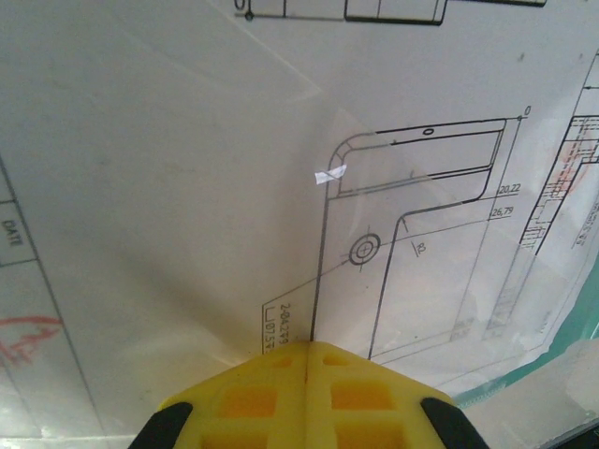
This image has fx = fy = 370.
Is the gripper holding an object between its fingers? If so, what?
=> No object visible in its grip
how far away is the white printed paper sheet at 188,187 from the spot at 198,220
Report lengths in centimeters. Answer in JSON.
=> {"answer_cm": 0.8}
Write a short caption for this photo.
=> Yellow gripper over a technical drawing
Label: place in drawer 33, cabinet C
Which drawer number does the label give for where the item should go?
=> The label says it should go in drawer 33.
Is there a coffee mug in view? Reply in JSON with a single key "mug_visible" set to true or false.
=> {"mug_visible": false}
